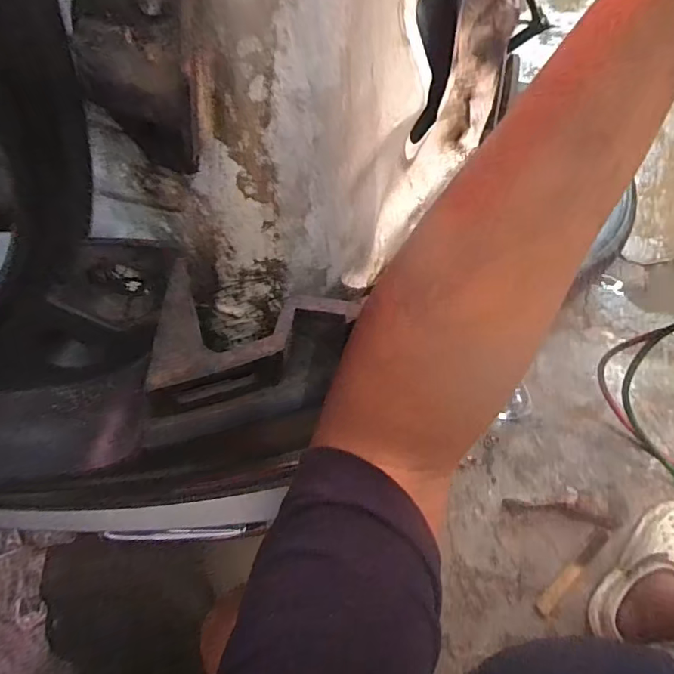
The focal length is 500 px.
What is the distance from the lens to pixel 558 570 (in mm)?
903

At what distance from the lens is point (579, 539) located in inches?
36.41

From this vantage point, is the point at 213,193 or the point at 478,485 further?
the point at 478,485

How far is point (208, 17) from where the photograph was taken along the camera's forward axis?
0.201m

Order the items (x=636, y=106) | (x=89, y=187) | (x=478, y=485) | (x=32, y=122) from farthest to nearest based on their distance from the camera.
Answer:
(x=478, y=485) > (x=89, y=187) > (x=32, y=122) > (x=636, y=106)

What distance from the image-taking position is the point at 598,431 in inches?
40.27

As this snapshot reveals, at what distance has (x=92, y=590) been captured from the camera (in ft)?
2.480

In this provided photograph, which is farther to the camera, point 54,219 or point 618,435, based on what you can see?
point 618,435

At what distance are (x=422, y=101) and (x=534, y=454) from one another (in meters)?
0.832

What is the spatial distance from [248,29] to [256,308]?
166 millimetres

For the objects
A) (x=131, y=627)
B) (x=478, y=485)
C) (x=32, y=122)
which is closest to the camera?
(x=32, y=122)

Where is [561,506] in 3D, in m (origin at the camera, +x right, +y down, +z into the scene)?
(0.424, 0.321, 0.951)

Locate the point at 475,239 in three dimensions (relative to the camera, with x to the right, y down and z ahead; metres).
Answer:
(0.061, -0.043, 0.221)

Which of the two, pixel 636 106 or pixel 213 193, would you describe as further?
pixel 213 193

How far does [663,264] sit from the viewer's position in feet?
3.895

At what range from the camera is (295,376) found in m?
0.318

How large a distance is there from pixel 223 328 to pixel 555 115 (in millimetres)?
232

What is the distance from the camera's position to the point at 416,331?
0.765ft

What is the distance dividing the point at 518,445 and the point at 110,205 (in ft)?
3.014

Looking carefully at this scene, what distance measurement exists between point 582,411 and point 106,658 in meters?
0.955

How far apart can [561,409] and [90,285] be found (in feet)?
3.202

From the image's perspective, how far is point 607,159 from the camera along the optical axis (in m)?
0.204

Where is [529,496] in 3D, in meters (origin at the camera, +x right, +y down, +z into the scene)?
(0.368, 0.304, 0.961)
